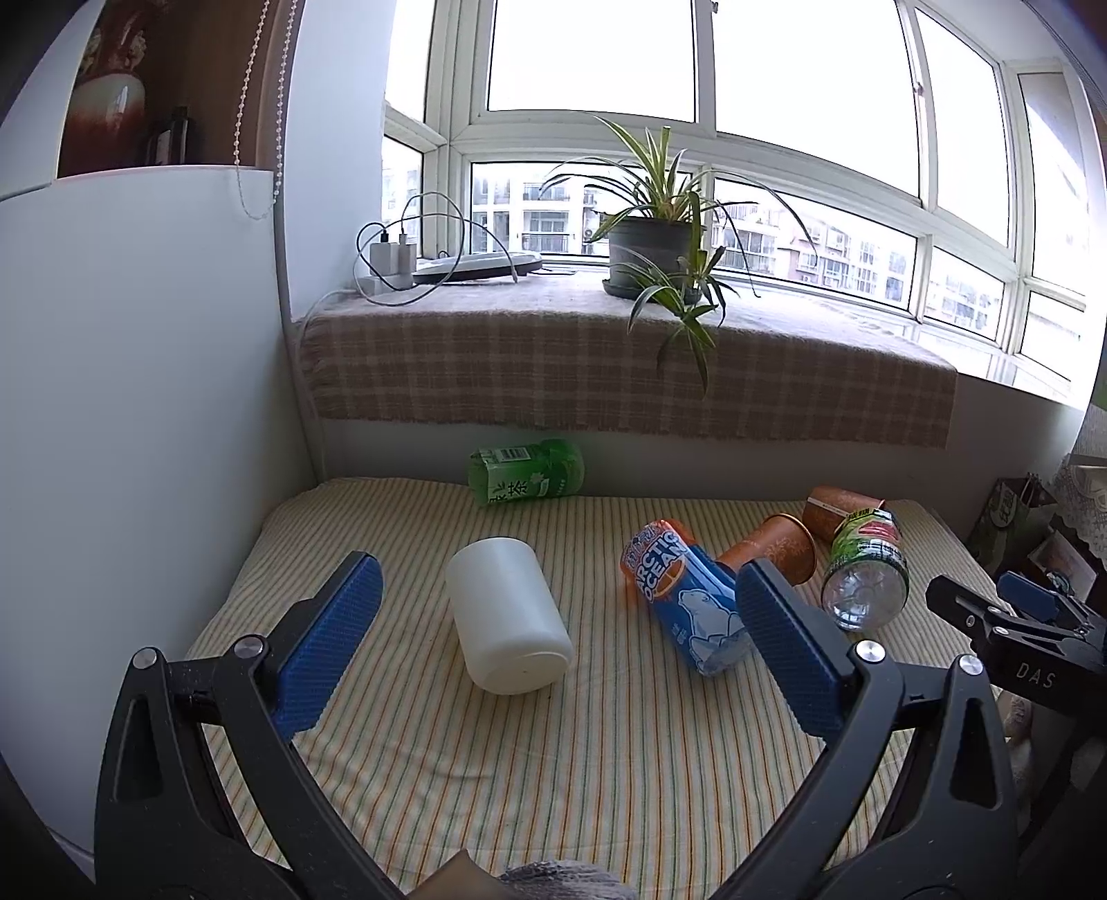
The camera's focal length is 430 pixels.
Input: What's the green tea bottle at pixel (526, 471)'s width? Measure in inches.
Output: The green tea bottle at pixel (526, 471): about 2.2 inches.
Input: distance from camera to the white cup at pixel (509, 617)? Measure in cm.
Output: Estimated at 24.7 centimeters.
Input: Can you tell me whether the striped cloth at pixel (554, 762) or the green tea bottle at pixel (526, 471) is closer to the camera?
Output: That would be the striped cloth.
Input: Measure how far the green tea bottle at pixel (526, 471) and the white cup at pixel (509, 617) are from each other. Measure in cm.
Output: My estimate is 20.7 centimeters.
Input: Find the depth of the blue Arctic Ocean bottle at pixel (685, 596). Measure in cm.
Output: Depth: 27.7 centimeters.
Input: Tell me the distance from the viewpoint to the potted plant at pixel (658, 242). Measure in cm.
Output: Somewhere near 50.8 centimeters.
